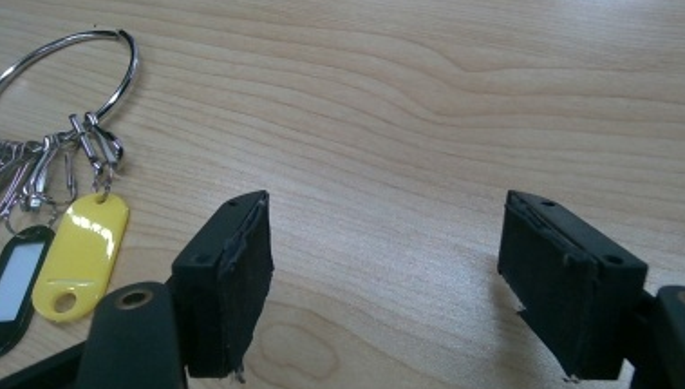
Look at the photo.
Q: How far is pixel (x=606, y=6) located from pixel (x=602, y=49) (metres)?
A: 0.026 meters
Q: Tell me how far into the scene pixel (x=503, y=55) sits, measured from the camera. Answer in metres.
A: 0.156 meters
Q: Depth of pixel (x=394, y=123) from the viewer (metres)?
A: 0.150 meters
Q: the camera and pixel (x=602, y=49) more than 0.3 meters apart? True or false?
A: false
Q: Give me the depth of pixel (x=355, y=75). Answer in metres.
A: 0.167 meters
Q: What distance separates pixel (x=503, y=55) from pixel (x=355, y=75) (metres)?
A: 0.061 meters
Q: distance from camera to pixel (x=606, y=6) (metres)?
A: 0.159 meters
